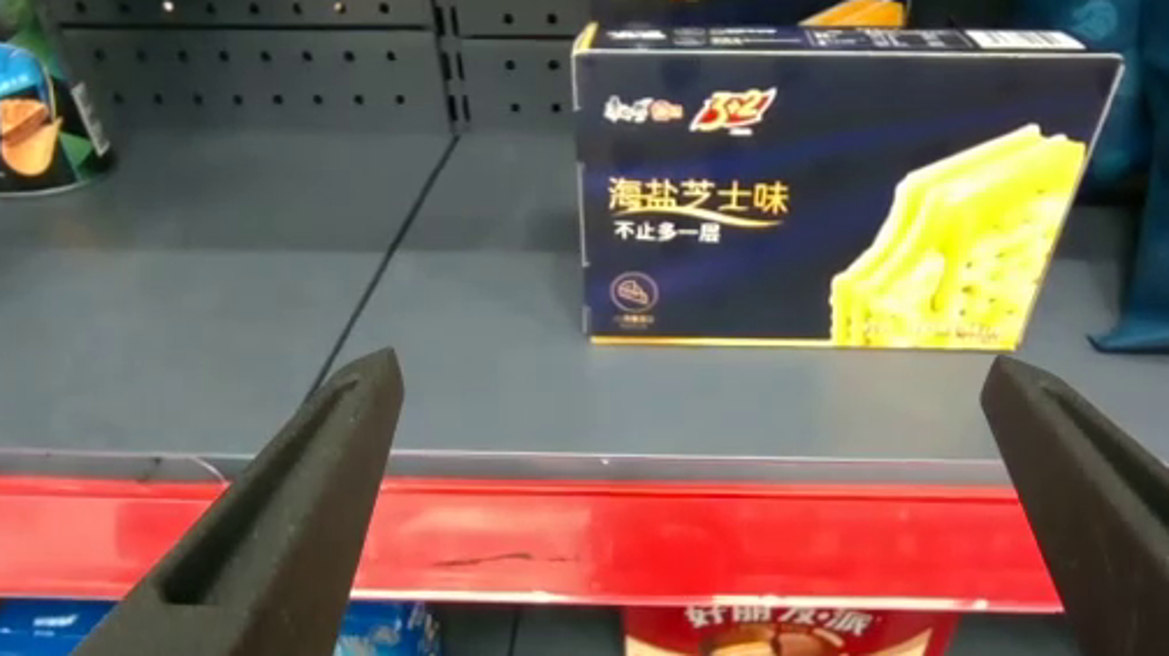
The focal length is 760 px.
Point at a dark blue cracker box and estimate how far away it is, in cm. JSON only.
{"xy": [847, 193], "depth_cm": 24.6}
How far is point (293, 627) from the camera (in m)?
0.083
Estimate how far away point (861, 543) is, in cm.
23.6
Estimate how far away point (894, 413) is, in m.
0.255
